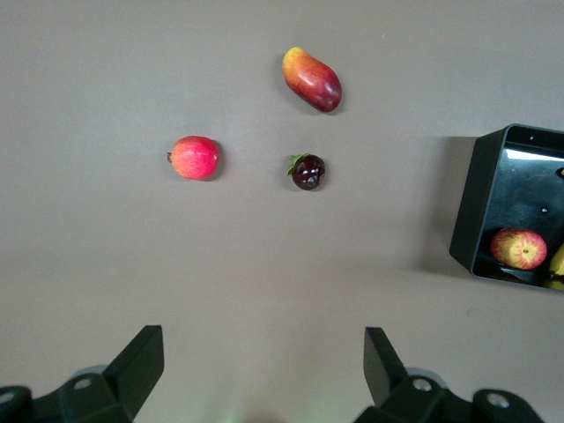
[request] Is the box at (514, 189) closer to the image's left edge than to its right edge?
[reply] no
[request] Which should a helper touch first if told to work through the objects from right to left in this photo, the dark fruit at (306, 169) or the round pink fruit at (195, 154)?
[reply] the dark fruit
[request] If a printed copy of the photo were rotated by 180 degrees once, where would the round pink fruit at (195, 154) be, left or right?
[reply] right
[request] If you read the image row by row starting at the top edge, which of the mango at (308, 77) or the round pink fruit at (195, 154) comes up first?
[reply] the mango
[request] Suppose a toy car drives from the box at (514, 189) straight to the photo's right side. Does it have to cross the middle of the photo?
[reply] no
